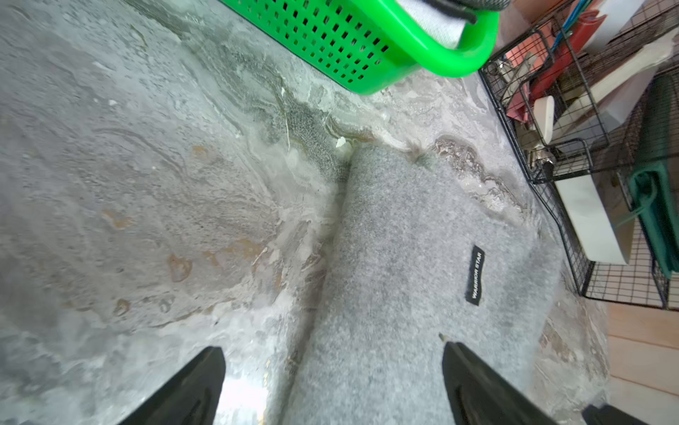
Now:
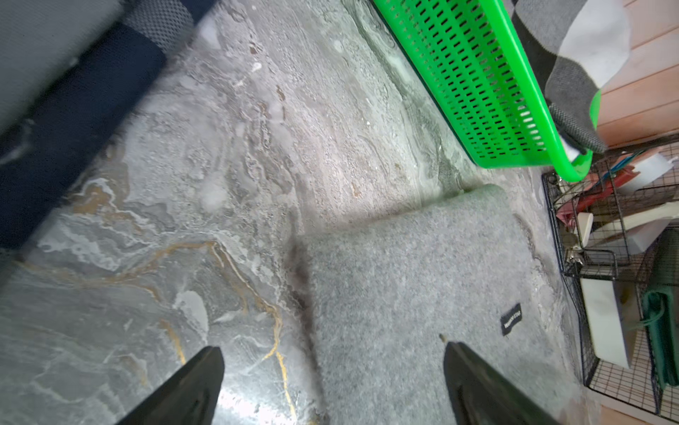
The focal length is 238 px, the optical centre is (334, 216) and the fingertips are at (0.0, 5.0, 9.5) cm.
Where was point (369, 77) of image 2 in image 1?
[89, 25]
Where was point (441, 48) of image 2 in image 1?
out of view
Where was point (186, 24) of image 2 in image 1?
out of view
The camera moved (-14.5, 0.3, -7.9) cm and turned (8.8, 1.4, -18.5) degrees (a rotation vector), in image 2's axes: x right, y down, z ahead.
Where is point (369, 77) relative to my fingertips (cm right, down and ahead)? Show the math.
Match in image 1: (89, 25)
Lens distortion: small
Without the rotation = (89, 25) rotated by (-8.8, -1.4, 18.5) degrees = (169, 16)
Parallax in x = 169 − 369 = -200 px
Pixels from centre = 169 − 334 = -165 px
Depth = (focal length × move right − pixels from centre × move ahead) / parallax = (238 × (-14.5) − (-165) × (-7.9)) / (-200) = (-3451 − 1303.5) / (-200) = -4754.5 / (-200) = 23.8 cm
Right of the camera ≈ 3.5 cm
Down from the camera ≈ -13.1 cm
From the fingertips = (right, down, depth) − fingertips = (3.5, -13.1, 23.8) − (0.0, 5.0, 9.5) = (3.5, -18.1, 14.3) cm
Between the fingers? no
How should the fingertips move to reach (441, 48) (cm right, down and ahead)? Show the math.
Match in image 1: out of view, so can't triangulate
Depth ≈ 22.9 cm
Right of the camera ≈ 10.3 cm
Down from the camera ≈ -15.1 cm
From the fingertips = (right, down, depth) − fingertips = (10.3, -15.1, 22.9) − (0.0, 5.0, 9.5) = (10.3, -20.1, 13.4) cm
Between the fingers? no
